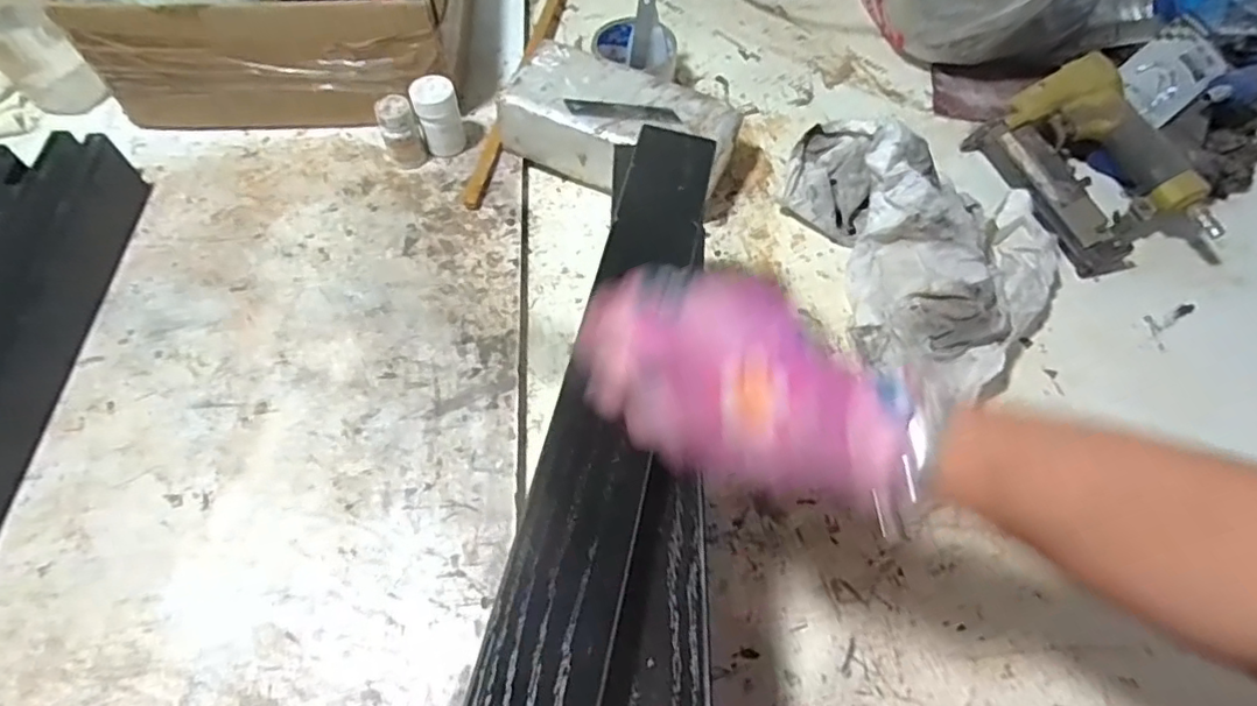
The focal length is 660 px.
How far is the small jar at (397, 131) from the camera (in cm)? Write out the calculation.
Edge pixels: (388, 94), (413, 168)
Physical size ~ 7.1 cm
Size in pixels = sqrt((413 - 388)**2 + (168 - 94)**2) = 78 px
Distance from the camera = focal length * physical size / size in pixels = 660 * 7.1 / 78 = 60.1 cm
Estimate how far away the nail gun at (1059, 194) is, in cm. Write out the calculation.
Edge pixels: (1073, 60), (1217, 238)
Physical size ~ 20.8 cm
Size in pixels = sqrt((1217 - 1073)**2 + (238 - 60)**2) = 229 px
Distance from the camera = focal length * physical size / size in pixels = 660 * 20.8 / 229 = 59.9 cm
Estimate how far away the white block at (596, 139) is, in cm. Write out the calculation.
Edge pixels: (500, 88), (725, 170)
Physical size ~ 22.1 cm
Size in pixels = sqrt((725 - 500)**2 + (170 - 88)**2) = 239 px
Distance from the camera = focal length * physical size / size in pixels = 660 * 22.1 / 239 = 61.0 cm
